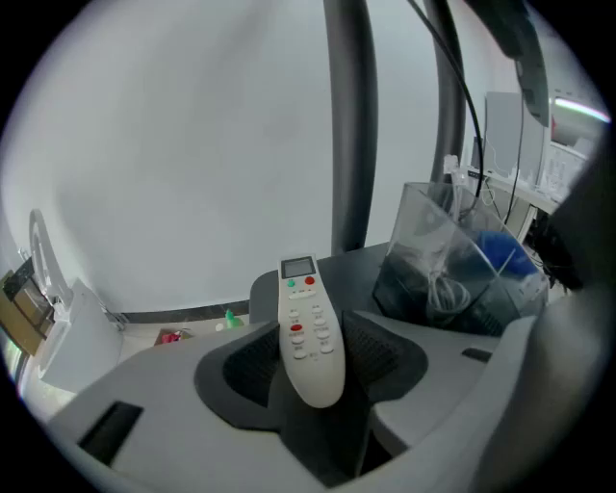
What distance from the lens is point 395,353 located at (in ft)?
0.15

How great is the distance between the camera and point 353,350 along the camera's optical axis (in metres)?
0.07

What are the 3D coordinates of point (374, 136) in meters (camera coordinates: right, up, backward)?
(0.065, 0.106, -0.115)

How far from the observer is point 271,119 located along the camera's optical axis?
0.644 feet

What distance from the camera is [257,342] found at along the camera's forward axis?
62 mm

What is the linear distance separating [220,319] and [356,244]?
0.65 m

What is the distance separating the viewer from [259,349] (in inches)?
2.46

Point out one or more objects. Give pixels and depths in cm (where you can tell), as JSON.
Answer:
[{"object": "clear box", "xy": [448, 261]}, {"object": "remote", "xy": [310, 338], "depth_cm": 8.2}]

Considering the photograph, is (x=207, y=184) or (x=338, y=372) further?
(x=207, y=184)

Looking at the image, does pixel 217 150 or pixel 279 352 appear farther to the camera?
pixel 217 150

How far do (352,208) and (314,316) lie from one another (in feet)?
0.39

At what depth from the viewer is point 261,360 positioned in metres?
0.06

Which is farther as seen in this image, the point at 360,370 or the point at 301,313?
the point at 301,313

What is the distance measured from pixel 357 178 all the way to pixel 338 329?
0.14m

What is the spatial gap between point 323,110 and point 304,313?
30.0cm

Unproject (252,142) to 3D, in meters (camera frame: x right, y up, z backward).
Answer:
(-0.097, 0.178, -0.215)

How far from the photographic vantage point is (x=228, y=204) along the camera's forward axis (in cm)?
27.5

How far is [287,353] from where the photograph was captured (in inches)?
2.91
